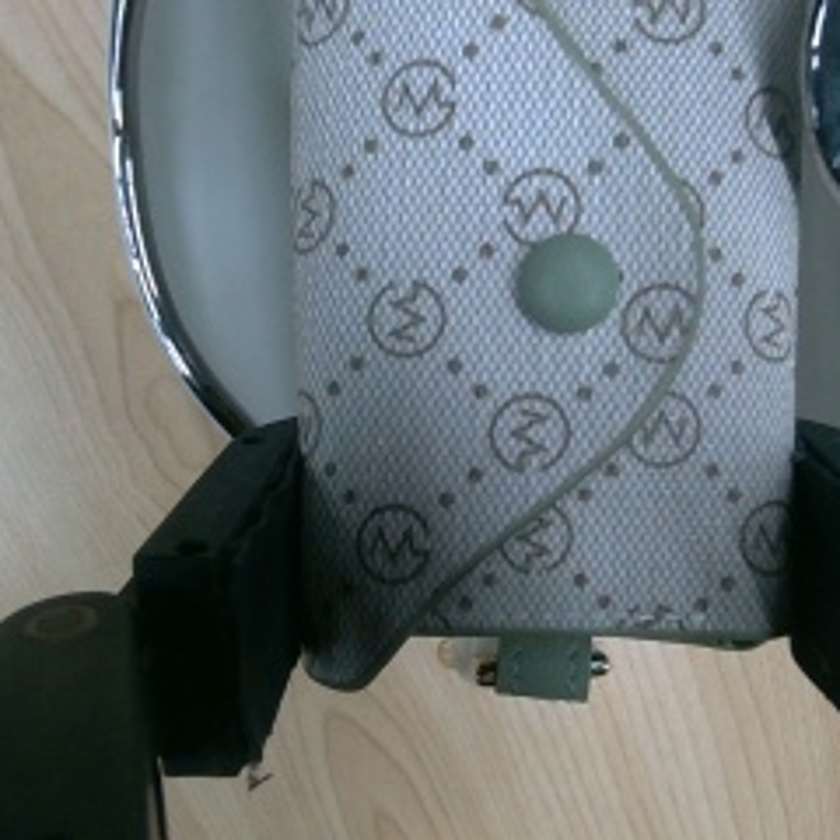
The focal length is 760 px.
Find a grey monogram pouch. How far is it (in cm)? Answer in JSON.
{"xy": [544, 316], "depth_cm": 8.0}
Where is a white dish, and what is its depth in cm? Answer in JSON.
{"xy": [148, 264], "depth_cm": 11.3}
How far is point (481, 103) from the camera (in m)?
0.08
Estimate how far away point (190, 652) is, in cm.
6.8
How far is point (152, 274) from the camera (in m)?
0.11
